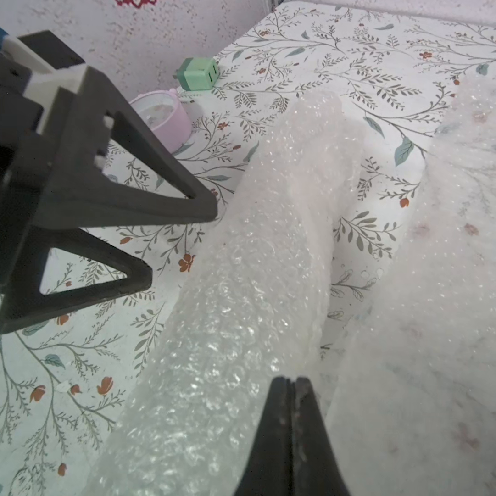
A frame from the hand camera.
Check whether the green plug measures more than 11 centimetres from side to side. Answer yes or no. no
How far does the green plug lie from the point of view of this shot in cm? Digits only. 42.4
